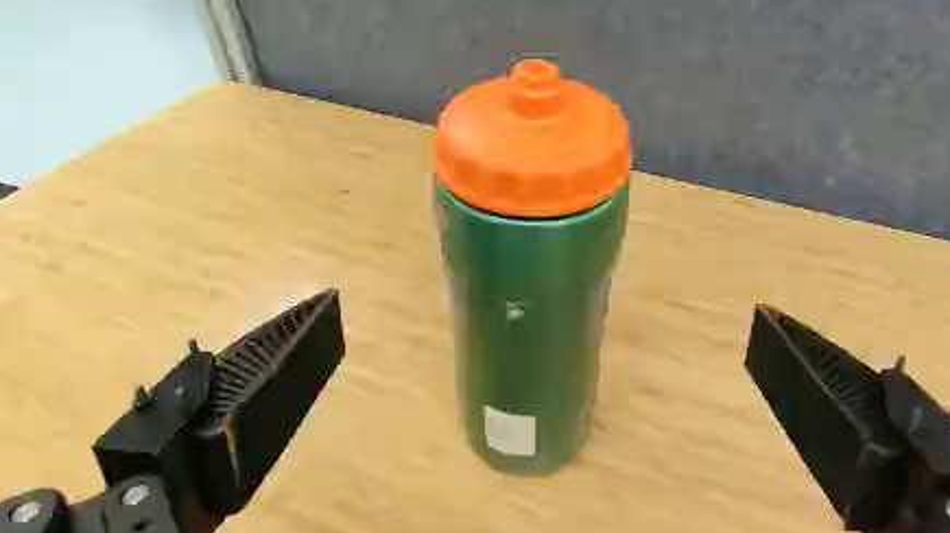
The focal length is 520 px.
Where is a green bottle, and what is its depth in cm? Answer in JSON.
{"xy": [531, 160], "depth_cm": 16.3}
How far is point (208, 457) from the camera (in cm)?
11.3
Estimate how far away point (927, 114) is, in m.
0.417
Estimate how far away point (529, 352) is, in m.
0.208
